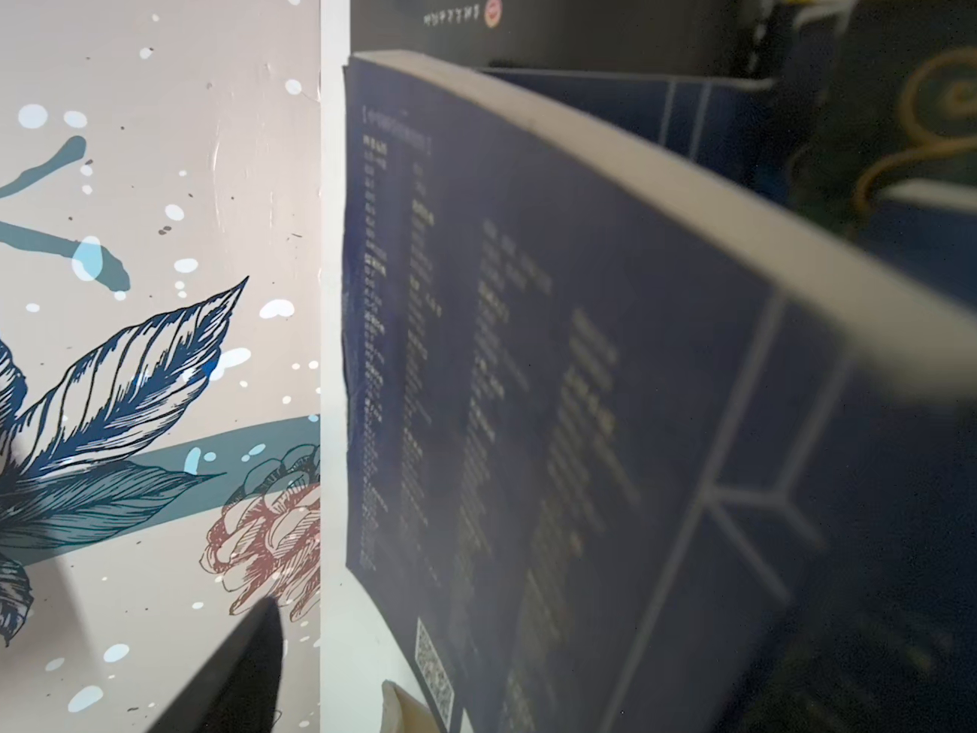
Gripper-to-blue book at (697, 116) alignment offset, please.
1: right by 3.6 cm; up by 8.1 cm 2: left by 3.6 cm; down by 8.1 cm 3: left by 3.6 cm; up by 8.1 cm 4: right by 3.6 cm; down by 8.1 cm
1
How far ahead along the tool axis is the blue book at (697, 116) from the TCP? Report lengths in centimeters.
1.6 cm
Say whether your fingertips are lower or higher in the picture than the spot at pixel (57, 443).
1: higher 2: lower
2
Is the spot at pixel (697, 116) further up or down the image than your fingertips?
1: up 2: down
1
